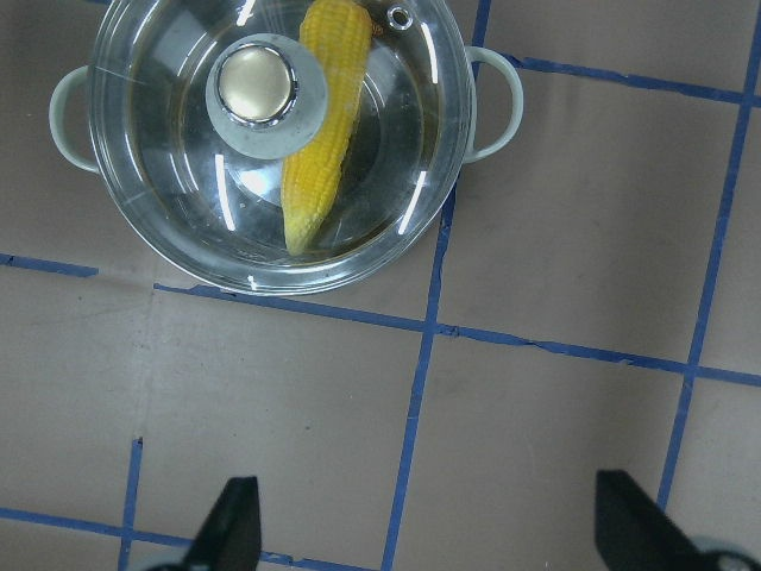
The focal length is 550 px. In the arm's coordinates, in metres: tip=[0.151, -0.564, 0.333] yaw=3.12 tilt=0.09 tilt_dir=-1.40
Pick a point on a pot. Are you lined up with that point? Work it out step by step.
Pot: at (209, 95)
Going straight down, the gripper lands at: (404, 340)
Gap right in the image ≈ -0.108 m
Gap up in the image ≈ 0.162 m
Image right, in the arm's axes = (cos(yaw), sin(yaw)) = (cos(3.12), sin(3.12)) = (-1.000, 0.022)
Image up, in the arm's axes = (-sin(yaw), cos(yaw)) = (-0.022, -1.000)
Move = gap right × image right + gap up × image up = -0.108 × (-1.000, 0.022) + 0.162 × (-0.022, -1.000) = (0.104, -0.164) m
Goal = tip + move = (0.151, -0.564) + (0.104, -0.164) = (0.255, -0.728) m
Length of the move = √(0.104² + (-0.164)²) = 0.194 m
Lined up (within 0.02 m)? 0.194 ≥ 0.02, so no
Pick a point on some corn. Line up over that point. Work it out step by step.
Corn: at (337, 26)
Going straight down, the gripper lands at: (404, 340)
Gap right in the image ≈ -0.043 m
Gap up in the image ≈ 0.230 m
Image right, in the arm's axes = (cos(yaw), sin(yaw)) = (cos(3.12), sin(3.12)) = (-1.000, 0.022)
Image up, in the arm's axes = (-sin(yaw), cos(yaw)) = (-0.022, -1.000)
Move = gap right × image right + gap up × image up = -0.043 × (-1.000, 0.022) + 0.230 × (-0.022, -1.000) = (0.038, -0.231) m
Goal = tip + move = (0.151, -0.564) + (0.038, -0.231) = (0.189, -0.795) m
Length of the move = √(0.038² + (-0.231)²) = 0.234 m
Lined up already (within 0.02 m)? 0.234 ≥ 0.02, so no
